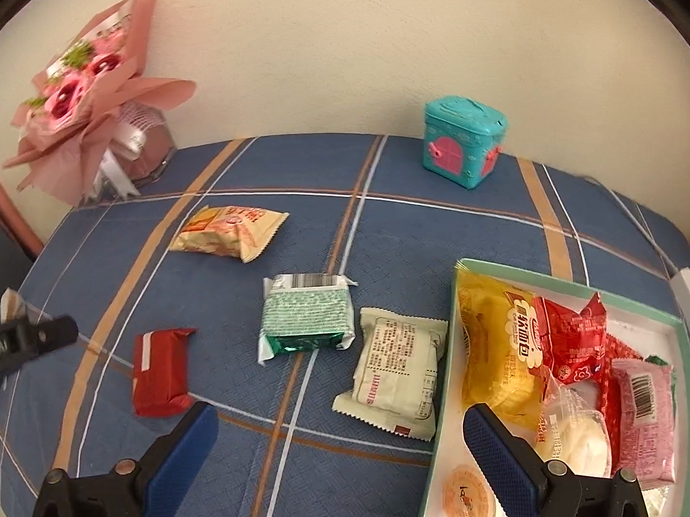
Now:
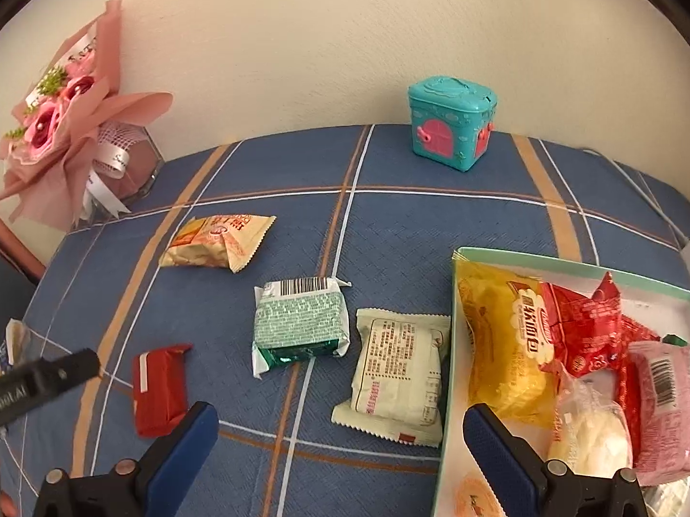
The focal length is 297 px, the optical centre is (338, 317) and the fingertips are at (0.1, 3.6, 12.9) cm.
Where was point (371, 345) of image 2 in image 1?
[374, 341]
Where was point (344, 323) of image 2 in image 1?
[350, 319]
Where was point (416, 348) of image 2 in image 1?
[416, 347]
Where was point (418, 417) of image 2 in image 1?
[414, 411]
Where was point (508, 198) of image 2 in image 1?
[509, 218]
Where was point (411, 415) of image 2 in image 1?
[407, 409]
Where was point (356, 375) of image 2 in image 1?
[358, 368]
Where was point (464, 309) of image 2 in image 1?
[462, 315]
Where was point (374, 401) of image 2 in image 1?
[374, 392]
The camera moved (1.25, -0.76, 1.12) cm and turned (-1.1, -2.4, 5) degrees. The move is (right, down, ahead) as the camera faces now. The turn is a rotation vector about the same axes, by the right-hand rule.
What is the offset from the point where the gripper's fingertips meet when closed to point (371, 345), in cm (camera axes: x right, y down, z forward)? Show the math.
In image 1: (374, 341)
Lens distortion: small
With the camera's turn undone = (374, 341) rotated by (1.1, 2.4, -5) degrees = (388, 332)
Shift in x = 388 - 371 = 17 px
Pixels from centre = 388 - 338 = 50 px
Depth = (focal length * move right - pixels from centre * move ahead) / shift = (297 * 1.25 - 50 * 1.12) / 17 = (371.25 - 56) / 17 = 315.25 / 17 = 18.5 cm
Right of the camera = (x - centre x) * depth / focal length = (371 - 338) * 18.5 / 297 = 2.1 cm
Down from the camera = (y - centre y) * depth / focal length = (345 - 317) * 18.5 / 297 = 1.7 cm
From the fingertips = (right, down, depth) - fingertips = (2.1, 1.7, 18.5) - (0.1, 3.6, 12.9) = (2.0, -1.9, 5.6) cm
Between the fingers? no
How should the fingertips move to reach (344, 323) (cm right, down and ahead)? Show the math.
In image 1: (350, 319)
Lens distortion: small
With the camera's turn undone = (350, 319) rotated by (1.1, 2.4, -5) degrees = (362, 312)
Shift in x = 362 - 344 = 18 px
Pixels from centre = 362 - 338 = 24 px
Depth = (focal length * move right - pixels from centre * move ahead) / shift = (297 * 1.25 - 24 * 1.12) / 18 = (371.25 - 26.88) / 18 = 344.37 / 18 = 19.1 cm
Right of the camera = (x - centre x) * depth / focal length = (344 - 338) * 19.1 / 297 = 0.4 cm
Down from the camera = (y - centre y) * depth / focal length = (323 - 317) * 19.1 / 297 = 0.4 cm
From the fingertips = (right, down, depth) - fingertips = (0.4, 0.4, 19.1) - (0.1, 3.6, 12.9) = (0.3, -3.2, 6.2) cm
Between the fingers? no
